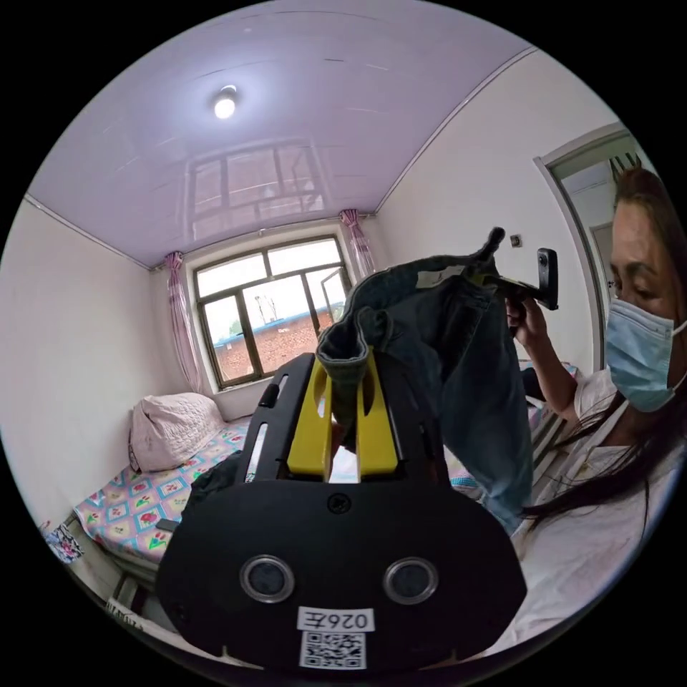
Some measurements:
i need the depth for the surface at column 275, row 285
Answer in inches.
103.4 in.
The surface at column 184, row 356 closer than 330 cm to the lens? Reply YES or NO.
YES.
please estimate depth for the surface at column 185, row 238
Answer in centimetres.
180.8 cm.
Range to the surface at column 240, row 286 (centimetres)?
248.9 cm.
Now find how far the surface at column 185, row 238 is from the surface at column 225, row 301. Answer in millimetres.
1029 mm.
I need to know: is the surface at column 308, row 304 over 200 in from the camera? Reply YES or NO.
NO.
